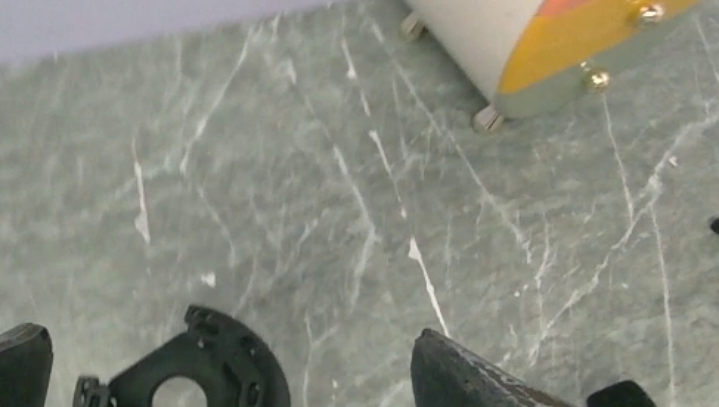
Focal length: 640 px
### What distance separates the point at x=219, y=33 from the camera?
65.0 centimetres.

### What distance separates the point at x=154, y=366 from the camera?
32.5 centimetres.

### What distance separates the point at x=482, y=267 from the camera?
56.7 centimetres.

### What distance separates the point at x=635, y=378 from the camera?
53.9 centimetres.

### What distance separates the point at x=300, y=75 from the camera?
63.6 centimetres.

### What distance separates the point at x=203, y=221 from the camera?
55.1 centimetres.

